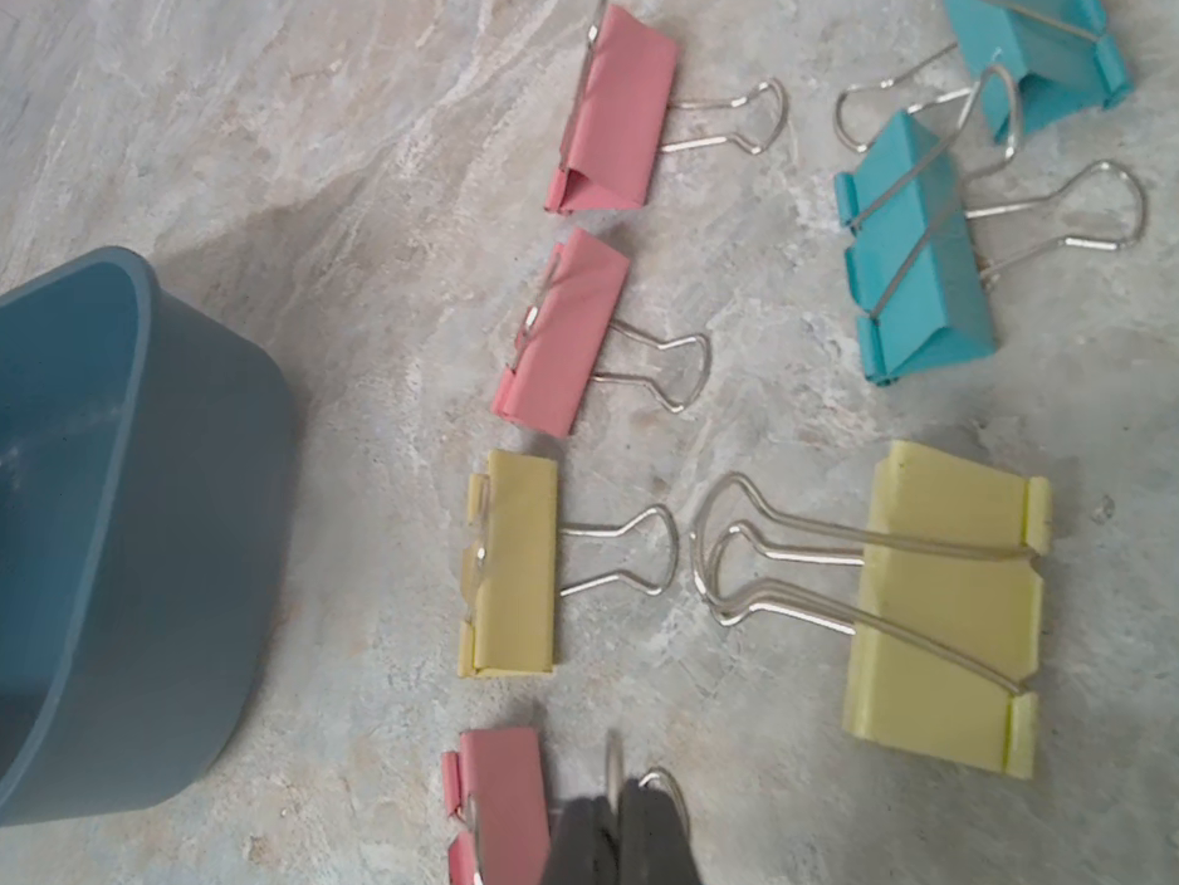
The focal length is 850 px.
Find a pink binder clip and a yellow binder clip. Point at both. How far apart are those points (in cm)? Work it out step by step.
Pink binder clip: at (568, 321), depth ≈ 22.6 cm
Yellow binder clip: at (945, 614), depth ≈ 15.2 cm
Gap in the image plane ≈ 8.8 cm
Depth gap = 22.6 − 15.2 = 7.4 cm
Distance = √(gap in the image plane² + depth gap²) = √(8.8² + 7.4²) = 11.5 cm
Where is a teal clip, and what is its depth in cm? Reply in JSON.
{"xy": [1030, 23], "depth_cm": 18.2}
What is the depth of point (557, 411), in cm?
22.5
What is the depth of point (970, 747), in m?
0.147
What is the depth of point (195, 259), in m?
0.374
